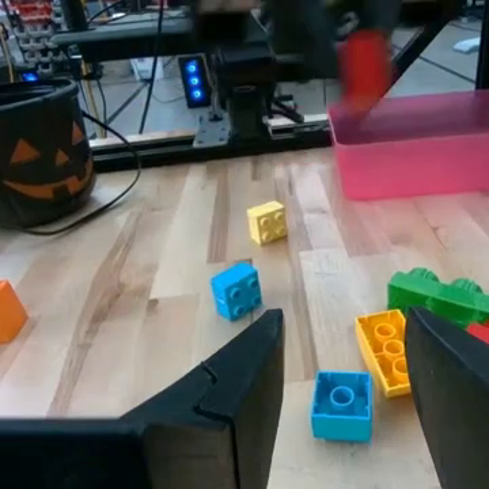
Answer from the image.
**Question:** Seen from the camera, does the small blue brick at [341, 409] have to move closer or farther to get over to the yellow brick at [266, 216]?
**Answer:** farther

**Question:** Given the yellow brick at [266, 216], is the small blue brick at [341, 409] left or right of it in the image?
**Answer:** right

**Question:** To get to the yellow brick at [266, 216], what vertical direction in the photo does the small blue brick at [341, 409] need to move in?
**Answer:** up

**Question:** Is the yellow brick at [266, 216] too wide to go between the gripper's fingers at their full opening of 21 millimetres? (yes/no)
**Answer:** yes

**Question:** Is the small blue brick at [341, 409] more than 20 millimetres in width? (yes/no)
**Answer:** yes

